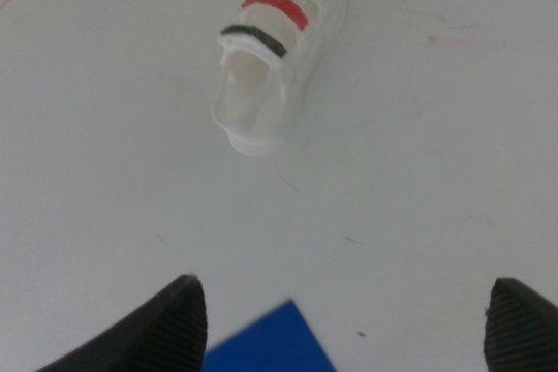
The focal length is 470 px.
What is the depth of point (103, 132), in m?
0.34
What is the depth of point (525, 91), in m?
0.27
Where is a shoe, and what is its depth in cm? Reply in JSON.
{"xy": [269, 62], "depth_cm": 26.0}
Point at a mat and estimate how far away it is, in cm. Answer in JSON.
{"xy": [273, 346], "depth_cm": 30.6}
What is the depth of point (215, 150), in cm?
31.5
